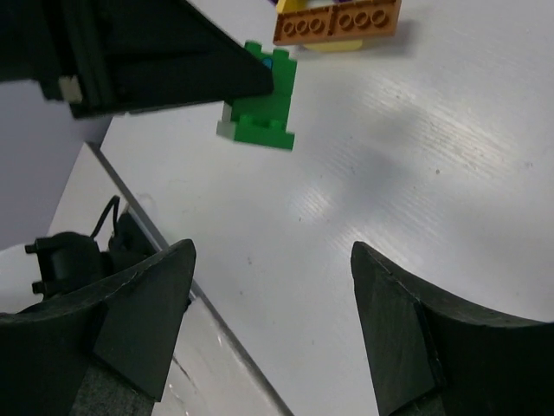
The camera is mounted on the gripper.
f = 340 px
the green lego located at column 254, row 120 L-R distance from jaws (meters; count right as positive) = -0.010
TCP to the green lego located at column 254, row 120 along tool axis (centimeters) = 6.7
